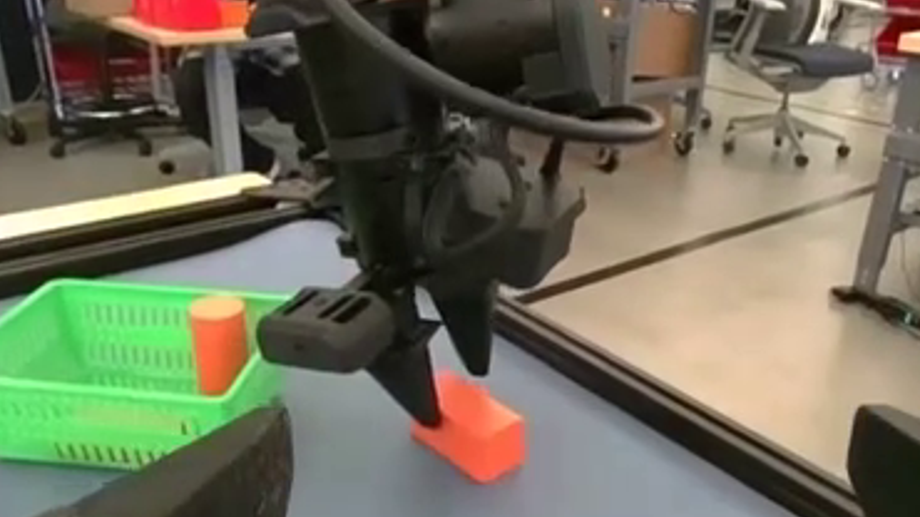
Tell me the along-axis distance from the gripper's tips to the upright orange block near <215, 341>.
29.8 cm
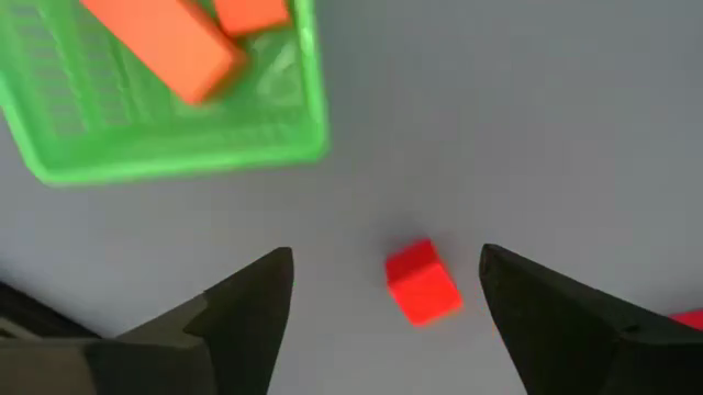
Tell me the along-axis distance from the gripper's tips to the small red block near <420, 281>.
6.6 cm
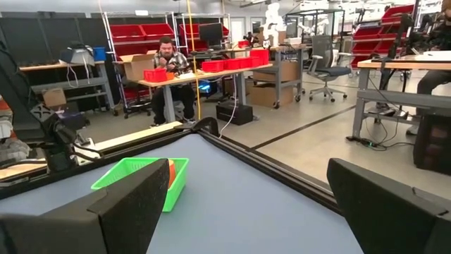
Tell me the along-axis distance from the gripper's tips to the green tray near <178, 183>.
26.3 cm
